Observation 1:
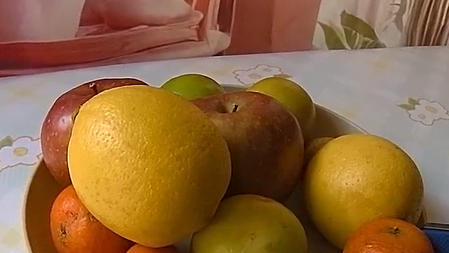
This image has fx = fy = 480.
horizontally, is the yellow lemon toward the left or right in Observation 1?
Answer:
left
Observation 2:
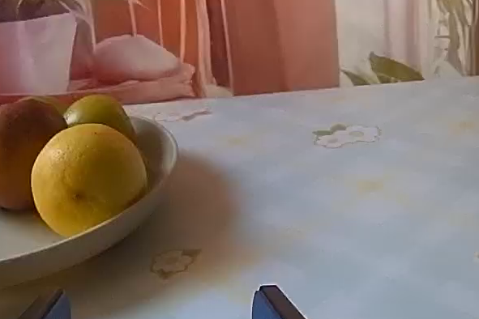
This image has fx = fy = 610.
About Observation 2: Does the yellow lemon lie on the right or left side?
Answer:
left
